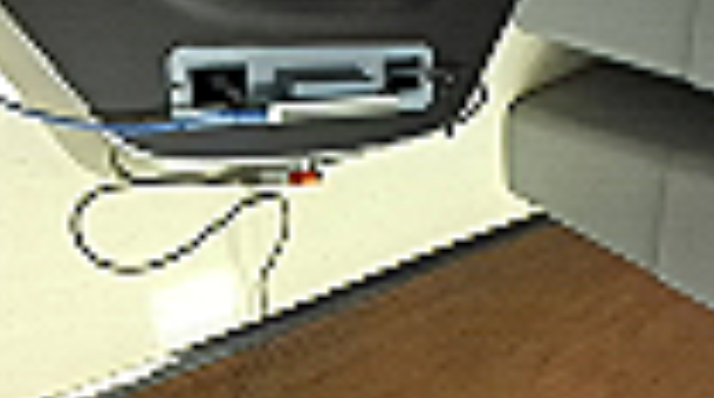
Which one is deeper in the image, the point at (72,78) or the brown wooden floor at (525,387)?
Between the brown wooden floor at (525,387) and the point at (72,78), the one lying at greater depth is the brown wooden floor at (525,387).
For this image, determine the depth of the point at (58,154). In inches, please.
The point at (58,154) sits 29.6 inches from the camera.
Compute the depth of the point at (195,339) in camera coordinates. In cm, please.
From the viewpoint of this photo, the point at (195,339) is 92.1 centimeters away.
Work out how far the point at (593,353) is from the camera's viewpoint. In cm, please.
The point at (593,353) has a depth from the camera of 152.7 centimeters.
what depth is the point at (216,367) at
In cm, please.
In camera coordinates, the point at (216,367) has a depth of 94.6 centimeters.
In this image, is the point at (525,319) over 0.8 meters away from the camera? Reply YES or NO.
YES
